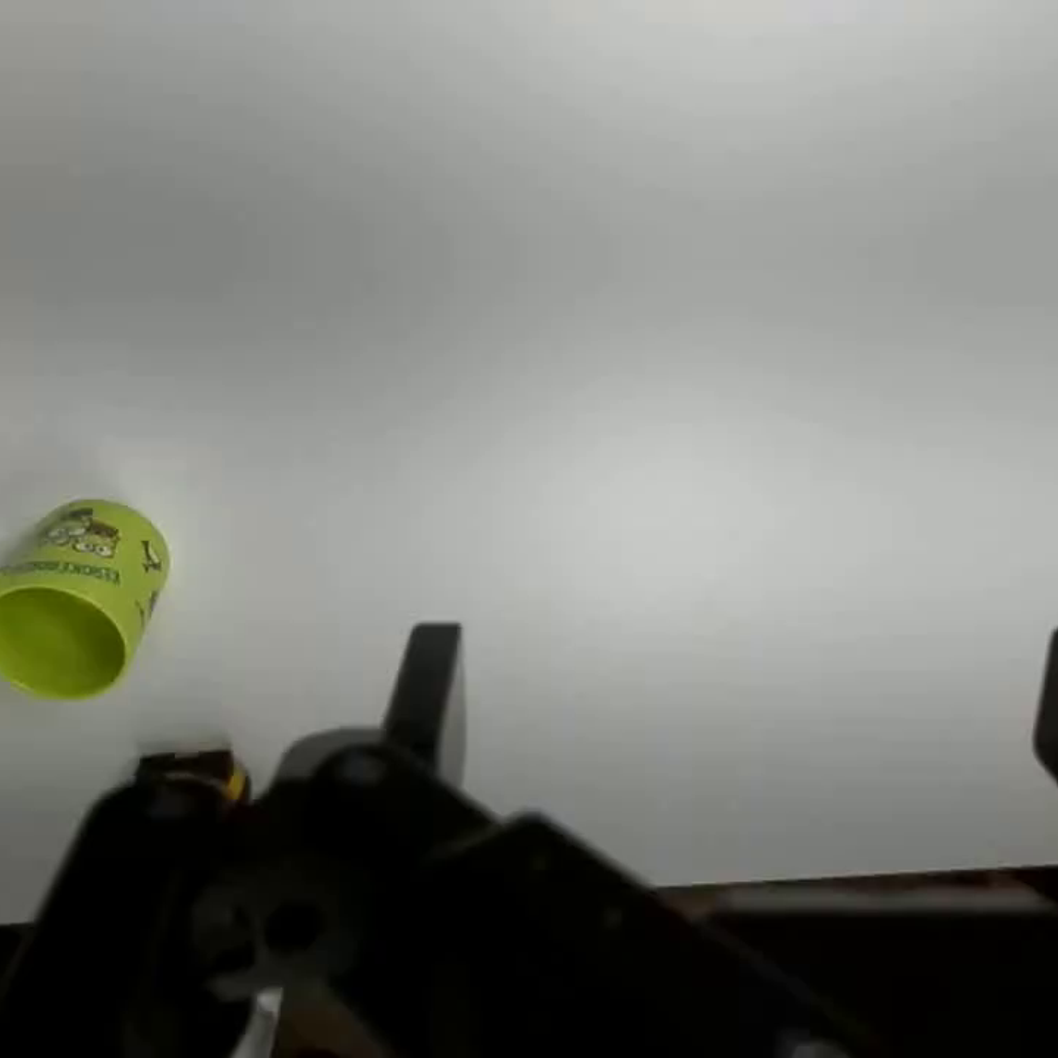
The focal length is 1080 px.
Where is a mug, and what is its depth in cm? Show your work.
Pixel: (118, 565)
Opposite edges: (5, 679), (131, 507)
Span in the image = sqrt((131 - 5)**2 + (679 - 507)**2) = 213 px
Actual span ~ 12.5 cm
Depth = focal length * actual span / span in the image = 1080 * 12.5 / 213 = 63.4 cm
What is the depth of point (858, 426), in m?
0.682
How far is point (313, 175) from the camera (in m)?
0.582
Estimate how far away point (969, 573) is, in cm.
74.8
